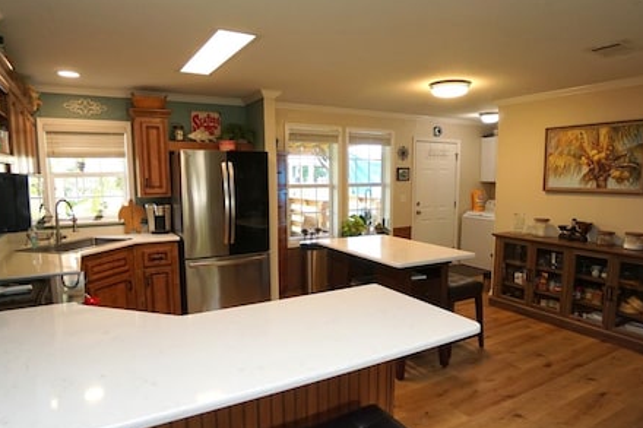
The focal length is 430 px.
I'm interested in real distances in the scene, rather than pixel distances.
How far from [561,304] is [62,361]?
420cm

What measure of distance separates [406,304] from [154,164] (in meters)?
3.46

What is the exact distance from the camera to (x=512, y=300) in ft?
15.0

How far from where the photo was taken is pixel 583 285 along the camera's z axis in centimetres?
400

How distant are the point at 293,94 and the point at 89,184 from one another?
2.33 meters

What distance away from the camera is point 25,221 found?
234 cm

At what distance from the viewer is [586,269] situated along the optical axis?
3.96 m

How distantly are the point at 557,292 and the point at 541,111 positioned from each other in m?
1.93

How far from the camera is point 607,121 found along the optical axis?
4027 millimetres

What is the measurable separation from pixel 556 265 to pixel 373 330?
337 centimetres

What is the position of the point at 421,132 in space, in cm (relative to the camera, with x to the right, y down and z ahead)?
(147, -119, 625)

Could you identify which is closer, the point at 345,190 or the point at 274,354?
the point at 274,354

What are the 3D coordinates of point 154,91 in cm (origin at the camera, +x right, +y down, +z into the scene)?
(-173, -127, 455)

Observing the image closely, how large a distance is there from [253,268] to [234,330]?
3078 millimetres

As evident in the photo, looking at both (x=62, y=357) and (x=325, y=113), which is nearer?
(x=62, y=357)

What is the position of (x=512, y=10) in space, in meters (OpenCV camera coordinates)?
(1.01, -1.07, 2.26)

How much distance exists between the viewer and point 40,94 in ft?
13.9

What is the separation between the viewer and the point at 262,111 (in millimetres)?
4693

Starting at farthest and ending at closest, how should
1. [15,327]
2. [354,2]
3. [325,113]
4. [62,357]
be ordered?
[325,113], [354,2], [15,327], [62,357]

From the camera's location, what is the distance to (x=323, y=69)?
3563 millimetres

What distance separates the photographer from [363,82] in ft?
13.3

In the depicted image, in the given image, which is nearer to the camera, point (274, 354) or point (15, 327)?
point (274, 354)

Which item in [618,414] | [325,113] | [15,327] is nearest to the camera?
[15,327]
